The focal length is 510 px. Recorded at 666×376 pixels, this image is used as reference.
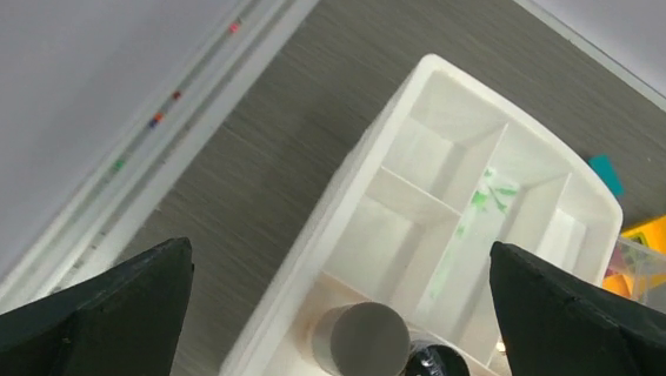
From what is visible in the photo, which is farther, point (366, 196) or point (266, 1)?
point (266, 1)

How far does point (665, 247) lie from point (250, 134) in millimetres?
479

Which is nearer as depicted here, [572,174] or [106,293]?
[106,293]

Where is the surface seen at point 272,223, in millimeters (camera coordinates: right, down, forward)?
(-60, 36, 508)

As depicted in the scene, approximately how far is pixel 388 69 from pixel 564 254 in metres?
0.309

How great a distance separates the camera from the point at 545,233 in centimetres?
30.0

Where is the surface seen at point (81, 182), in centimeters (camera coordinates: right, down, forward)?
(-25.4, -0.5, 52.0)

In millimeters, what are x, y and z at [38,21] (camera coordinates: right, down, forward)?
(-186, -105, 324)

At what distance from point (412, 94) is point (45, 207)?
15.22 inches

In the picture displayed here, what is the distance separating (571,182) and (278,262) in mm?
290

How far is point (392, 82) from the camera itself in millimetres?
563

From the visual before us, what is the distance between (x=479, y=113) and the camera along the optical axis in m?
0.290

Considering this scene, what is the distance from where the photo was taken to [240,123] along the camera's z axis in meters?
0.525

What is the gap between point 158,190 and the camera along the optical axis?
50.5cm

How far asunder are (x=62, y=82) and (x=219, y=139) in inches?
6.32

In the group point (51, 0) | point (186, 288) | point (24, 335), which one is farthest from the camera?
point (51, 0)

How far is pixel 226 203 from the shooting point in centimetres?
50.5

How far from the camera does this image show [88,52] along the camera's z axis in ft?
1.291

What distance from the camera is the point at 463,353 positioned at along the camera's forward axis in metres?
0.262

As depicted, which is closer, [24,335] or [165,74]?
[24,335]

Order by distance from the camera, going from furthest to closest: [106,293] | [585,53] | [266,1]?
[585,53] → [266,1] → [106,293]

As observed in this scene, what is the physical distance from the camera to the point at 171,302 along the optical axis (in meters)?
0.132

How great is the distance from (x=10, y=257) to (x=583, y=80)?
0.651 metres
